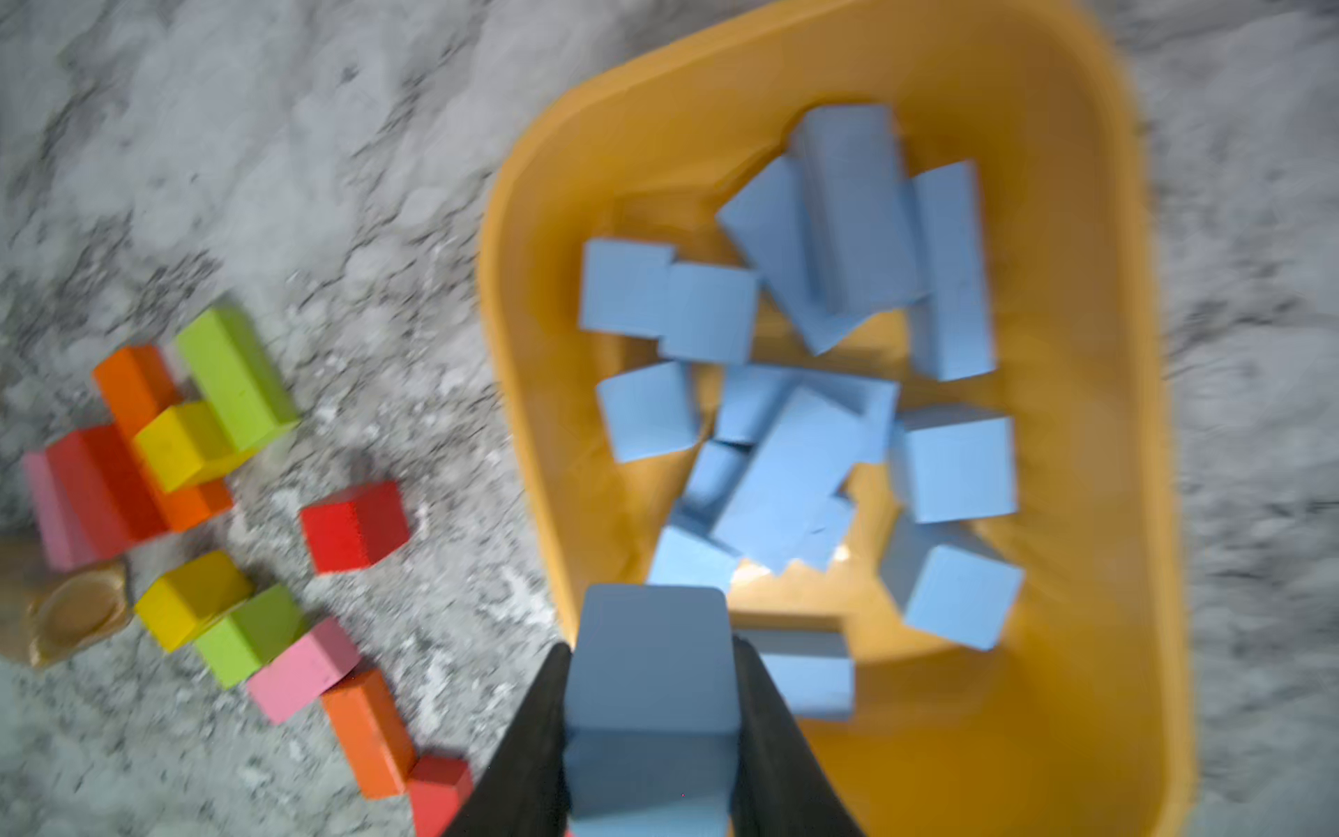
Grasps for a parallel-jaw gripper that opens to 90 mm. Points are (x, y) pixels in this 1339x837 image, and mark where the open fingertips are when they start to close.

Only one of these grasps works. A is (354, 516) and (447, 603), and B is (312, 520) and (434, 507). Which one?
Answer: B

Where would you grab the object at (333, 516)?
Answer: [[330, 468], [412, 569]]

